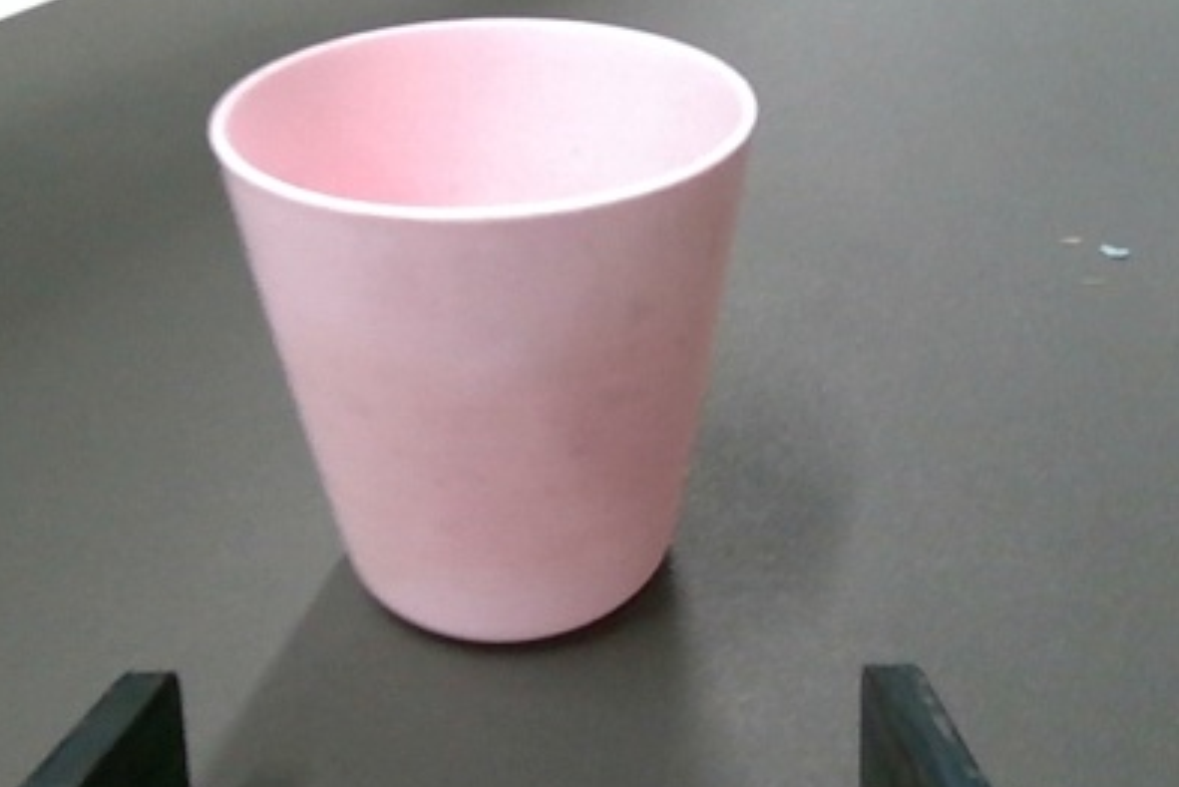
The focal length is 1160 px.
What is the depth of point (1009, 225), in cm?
31.2
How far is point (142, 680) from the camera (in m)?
0.15
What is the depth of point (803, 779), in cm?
16.3
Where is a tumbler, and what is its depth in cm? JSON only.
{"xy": [486, 348], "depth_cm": 14.6}
